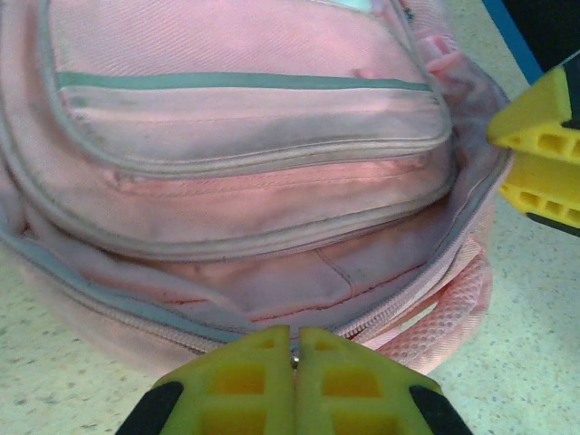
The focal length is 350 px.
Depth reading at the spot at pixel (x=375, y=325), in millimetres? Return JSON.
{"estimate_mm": 129}
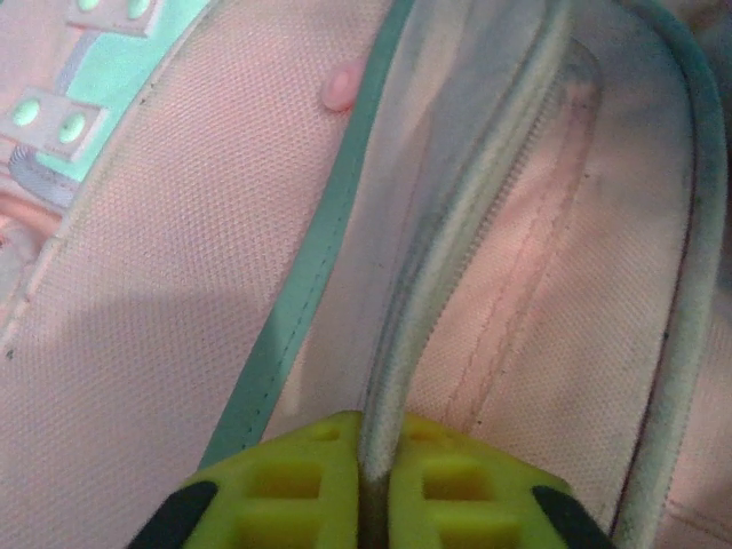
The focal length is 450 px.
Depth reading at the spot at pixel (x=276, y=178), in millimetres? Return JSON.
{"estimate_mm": 125}
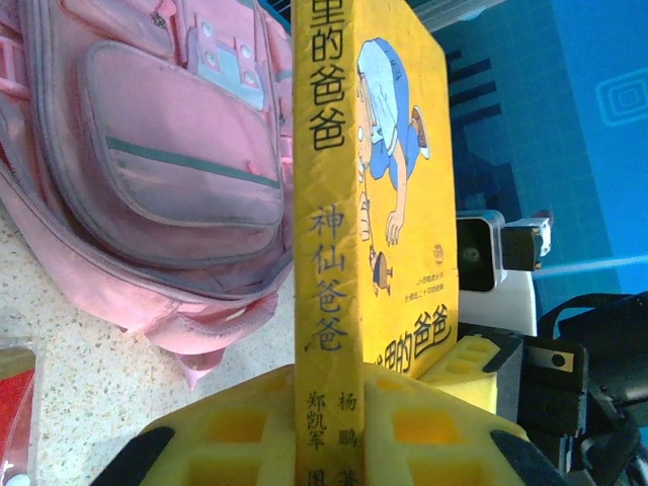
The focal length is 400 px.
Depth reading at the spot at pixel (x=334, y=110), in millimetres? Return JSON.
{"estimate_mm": 68}
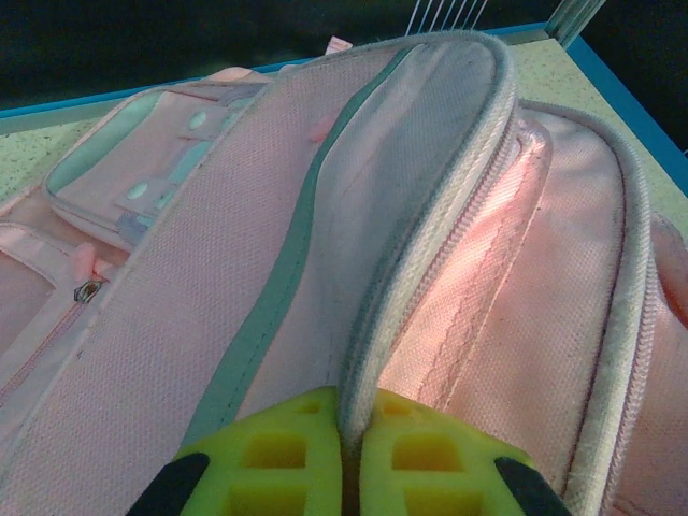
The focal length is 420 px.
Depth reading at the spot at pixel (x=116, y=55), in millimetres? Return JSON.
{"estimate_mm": 374}
